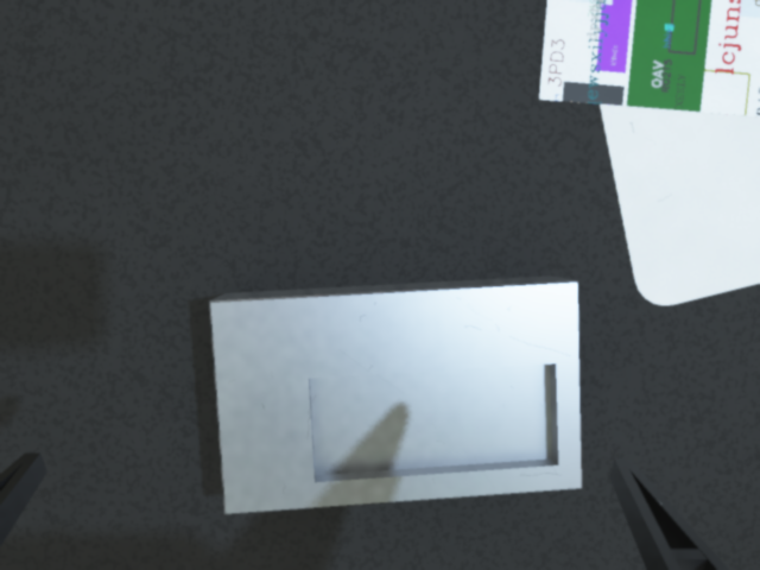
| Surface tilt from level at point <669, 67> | 0 deg |
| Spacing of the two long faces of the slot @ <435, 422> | 3.0cm |
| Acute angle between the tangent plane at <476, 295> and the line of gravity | 89 deg |
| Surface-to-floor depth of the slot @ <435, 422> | 0.5cm |
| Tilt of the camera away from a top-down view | 6 deg |
